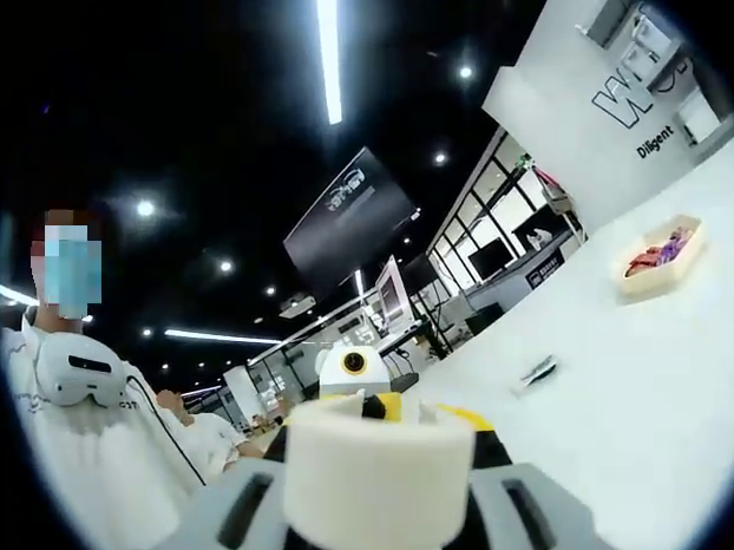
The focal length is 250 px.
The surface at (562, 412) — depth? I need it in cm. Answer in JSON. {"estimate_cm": 14.7}
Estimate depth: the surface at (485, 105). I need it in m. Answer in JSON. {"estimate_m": 2.244}
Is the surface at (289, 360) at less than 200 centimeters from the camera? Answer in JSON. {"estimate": false}
